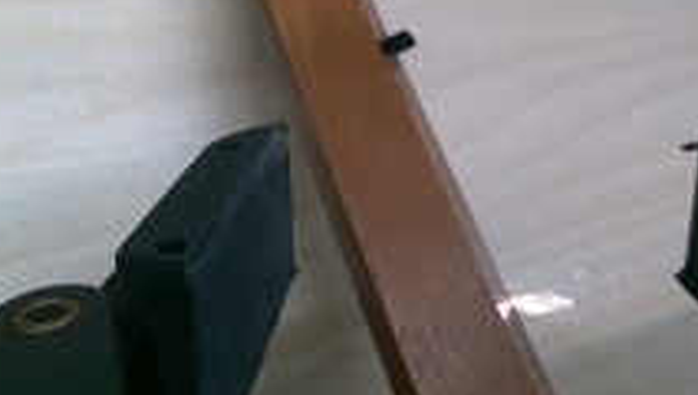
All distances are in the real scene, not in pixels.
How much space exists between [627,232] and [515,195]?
0.031 meters

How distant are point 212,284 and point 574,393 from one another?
101 millimetres

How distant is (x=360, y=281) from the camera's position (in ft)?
0.351

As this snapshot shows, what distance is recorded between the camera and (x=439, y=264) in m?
0.107

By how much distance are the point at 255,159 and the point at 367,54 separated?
0.044m

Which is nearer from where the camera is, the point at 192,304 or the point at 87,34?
the point at 192,304

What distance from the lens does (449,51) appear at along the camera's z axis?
0.561 ft

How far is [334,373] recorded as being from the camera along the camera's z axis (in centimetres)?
13.5

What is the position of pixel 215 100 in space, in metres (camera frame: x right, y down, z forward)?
(-0.027, -0.020, 0.148)

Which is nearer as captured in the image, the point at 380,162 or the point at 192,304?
the point at 192,304

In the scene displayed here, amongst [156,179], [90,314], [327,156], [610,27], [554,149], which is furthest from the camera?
[610,27]

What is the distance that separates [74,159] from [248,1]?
51mm

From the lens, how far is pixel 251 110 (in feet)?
0.492

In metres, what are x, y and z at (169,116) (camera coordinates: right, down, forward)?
(-0.035, -0.016, 0.144)

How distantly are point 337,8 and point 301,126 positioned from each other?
25 millimetres

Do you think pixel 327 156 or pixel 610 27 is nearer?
pixel 327 156

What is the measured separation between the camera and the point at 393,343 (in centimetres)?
10.0

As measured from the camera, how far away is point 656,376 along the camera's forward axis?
155 mm

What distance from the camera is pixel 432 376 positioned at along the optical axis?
9.8 centimetres

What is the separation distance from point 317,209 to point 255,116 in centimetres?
2.4

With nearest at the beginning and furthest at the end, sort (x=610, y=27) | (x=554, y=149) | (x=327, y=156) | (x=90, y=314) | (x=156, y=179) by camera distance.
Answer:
(x=90, y=314) < (x=327, y=156) < (x=156, y=179) < (x=554, y=149) < (x=610, y=27)

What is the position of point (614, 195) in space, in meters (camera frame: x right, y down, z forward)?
(0.065, 0.000, 0.171)

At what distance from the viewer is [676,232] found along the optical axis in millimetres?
173
